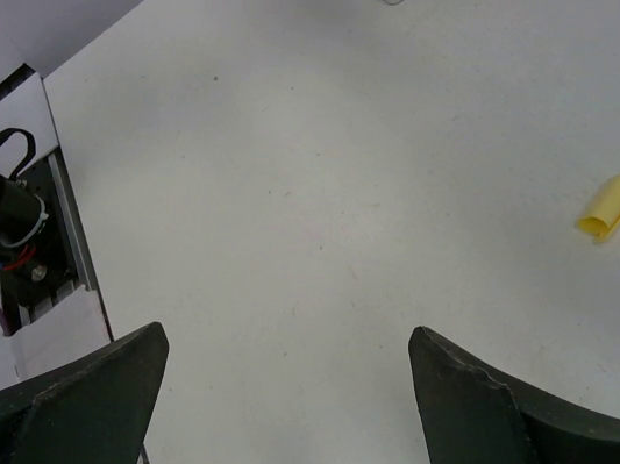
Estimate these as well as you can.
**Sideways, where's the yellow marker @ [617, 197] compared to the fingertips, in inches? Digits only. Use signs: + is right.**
+7.8

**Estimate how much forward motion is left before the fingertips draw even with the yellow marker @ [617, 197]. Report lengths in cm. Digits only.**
13.8

